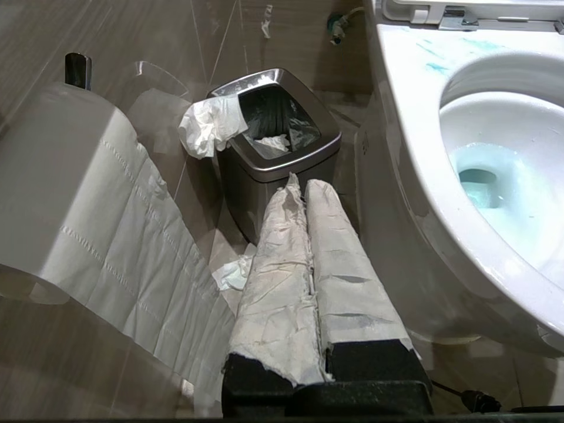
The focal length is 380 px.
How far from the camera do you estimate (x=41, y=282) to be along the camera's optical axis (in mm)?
164

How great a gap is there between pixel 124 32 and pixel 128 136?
8.72 inches

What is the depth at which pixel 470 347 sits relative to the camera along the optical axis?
73.4 cm

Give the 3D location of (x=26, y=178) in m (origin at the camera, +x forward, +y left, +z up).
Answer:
(0.171, 0.120, 0.016)

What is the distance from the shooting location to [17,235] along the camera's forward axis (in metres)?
0.159

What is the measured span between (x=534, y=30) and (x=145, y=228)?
638mm

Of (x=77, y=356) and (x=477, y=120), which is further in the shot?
(x=477, y=120)

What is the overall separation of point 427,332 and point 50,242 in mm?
680

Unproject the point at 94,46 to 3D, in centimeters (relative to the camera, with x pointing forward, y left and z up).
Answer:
(32.6, 16.6, 14.6)

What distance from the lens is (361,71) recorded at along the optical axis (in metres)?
1.068

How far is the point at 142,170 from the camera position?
23.7 centimetres

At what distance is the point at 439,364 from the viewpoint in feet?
2.356

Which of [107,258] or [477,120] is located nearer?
[107,258]

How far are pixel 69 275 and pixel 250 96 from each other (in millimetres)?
599

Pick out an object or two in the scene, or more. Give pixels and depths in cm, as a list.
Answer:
- toilet-paper roll [37,193]: 17.0 cm

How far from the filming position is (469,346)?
2.412 ft

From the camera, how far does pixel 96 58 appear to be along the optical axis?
0.329 metres

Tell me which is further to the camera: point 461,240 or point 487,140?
point 487,140
